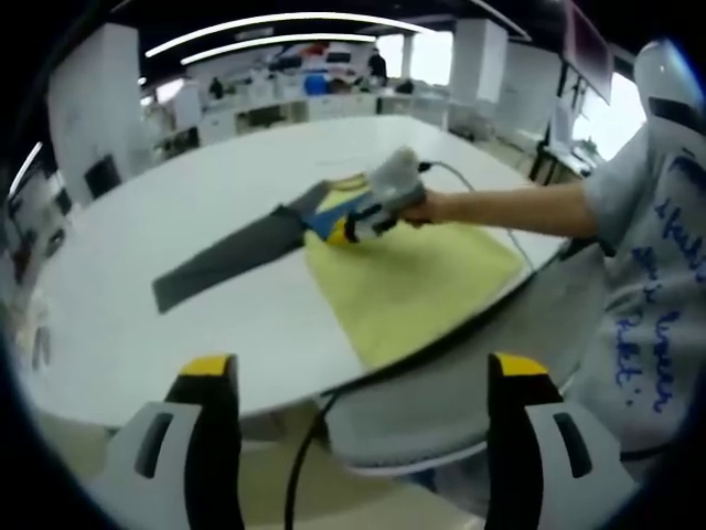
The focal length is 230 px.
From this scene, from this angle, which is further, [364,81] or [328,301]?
[364,81]

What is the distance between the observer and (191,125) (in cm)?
161.0

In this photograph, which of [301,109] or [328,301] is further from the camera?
[301,109]

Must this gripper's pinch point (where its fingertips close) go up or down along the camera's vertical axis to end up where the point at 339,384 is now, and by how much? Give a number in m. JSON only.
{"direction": "down", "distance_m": 0.097}

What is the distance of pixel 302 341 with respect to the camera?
281 mm

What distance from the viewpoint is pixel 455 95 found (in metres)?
3.580

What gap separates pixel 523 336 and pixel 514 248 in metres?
0.202

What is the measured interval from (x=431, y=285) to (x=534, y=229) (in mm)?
179

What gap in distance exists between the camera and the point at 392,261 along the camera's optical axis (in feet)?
1.262

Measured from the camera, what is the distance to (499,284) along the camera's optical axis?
1.167 feet

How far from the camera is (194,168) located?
0.691 m

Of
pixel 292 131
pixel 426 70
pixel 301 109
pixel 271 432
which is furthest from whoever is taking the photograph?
pixel 426 70

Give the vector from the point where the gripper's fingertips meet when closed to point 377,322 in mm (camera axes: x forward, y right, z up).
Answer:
(179, 25, -35)

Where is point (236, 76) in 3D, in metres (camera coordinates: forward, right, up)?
(4.101, -3.262, 4.746)

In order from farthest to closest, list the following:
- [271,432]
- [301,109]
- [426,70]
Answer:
[426,70] > [301,109] > [271,432]

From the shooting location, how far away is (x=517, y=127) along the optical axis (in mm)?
3527

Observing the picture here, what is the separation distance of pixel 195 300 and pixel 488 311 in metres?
0.482

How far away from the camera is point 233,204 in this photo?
0.498m

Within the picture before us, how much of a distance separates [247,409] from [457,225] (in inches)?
18.99

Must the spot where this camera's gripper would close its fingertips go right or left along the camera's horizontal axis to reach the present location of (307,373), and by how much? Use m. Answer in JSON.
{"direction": "left", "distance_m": 0.062}

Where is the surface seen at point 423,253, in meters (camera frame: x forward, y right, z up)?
(0.399, 0.108, 0.008)

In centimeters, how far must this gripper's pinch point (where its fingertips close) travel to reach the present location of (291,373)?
17.4

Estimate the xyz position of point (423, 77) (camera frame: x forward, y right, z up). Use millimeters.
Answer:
(4359, 1516, 4413)

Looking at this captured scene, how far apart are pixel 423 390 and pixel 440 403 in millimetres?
30

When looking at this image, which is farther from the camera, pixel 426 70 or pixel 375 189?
pixel 426 70

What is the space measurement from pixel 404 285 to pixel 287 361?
7.86 inches

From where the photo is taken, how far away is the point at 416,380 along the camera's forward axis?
0.264m
